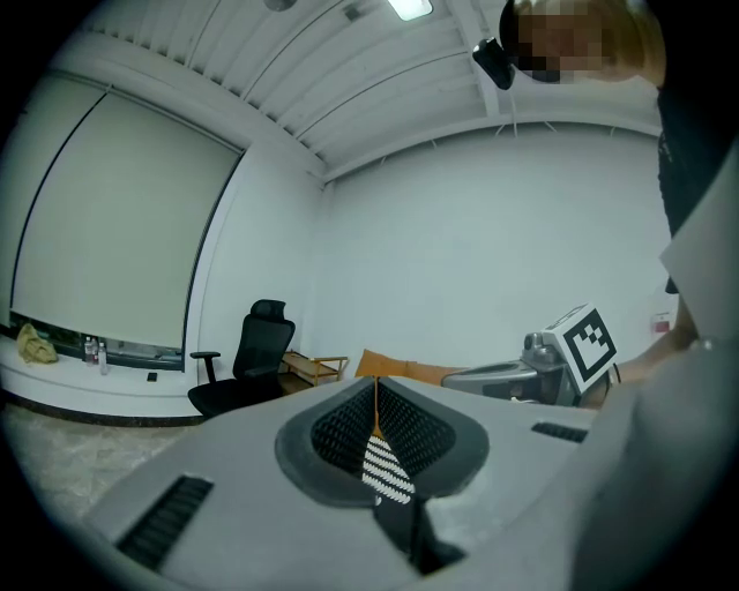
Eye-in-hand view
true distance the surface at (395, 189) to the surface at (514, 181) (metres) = 1.0
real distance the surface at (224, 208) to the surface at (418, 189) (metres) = 1.6
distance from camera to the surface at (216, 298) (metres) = 1.1
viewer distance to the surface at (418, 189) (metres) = 1.3
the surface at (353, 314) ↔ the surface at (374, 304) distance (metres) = 0.2
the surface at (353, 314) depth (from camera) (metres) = 1.4
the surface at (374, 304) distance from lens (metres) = 1.3
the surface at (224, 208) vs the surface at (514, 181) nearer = surface at (514, 181)
